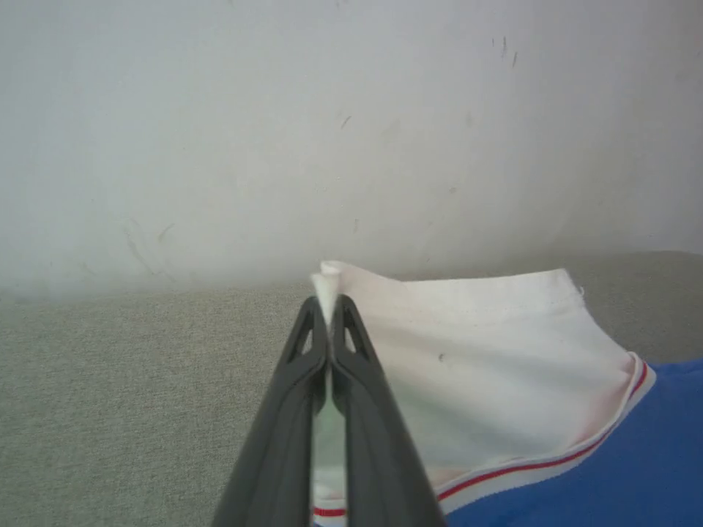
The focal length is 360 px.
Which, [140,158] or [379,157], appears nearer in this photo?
[140,158]

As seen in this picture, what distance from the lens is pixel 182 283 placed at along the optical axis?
46.0cm

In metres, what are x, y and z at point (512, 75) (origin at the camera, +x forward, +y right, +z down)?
(0.389, 0.175, -0.205)

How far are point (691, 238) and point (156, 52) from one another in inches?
34.33

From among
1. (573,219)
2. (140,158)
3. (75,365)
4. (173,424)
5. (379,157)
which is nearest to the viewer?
(173,424)

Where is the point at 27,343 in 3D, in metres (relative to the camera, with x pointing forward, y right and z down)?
(0.253, -0.238, 0.059)

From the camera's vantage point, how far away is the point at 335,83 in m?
0.353

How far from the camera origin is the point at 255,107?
13.80 inches

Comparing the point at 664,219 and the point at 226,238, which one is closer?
the point at 226,238

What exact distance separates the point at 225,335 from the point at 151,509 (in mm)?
122

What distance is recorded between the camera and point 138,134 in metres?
0.341

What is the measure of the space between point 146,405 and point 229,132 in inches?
10.33

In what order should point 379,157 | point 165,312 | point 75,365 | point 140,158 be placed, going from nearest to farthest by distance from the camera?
point 75,365, point 165,312, point 140,158, point 379,157

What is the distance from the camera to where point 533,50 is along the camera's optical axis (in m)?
0.377

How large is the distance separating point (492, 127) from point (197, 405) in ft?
1.353

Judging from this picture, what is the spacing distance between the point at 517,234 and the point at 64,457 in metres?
0.555

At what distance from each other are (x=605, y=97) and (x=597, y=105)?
0.011m

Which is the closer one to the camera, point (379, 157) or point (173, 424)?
point (173, 424)

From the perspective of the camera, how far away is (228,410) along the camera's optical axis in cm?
22.1

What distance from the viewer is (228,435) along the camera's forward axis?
0.208m

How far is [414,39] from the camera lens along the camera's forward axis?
1.130 feet

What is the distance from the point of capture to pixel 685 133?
49.6cm

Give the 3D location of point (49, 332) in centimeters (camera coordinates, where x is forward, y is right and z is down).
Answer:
(26.3, -22.9, 5.3)
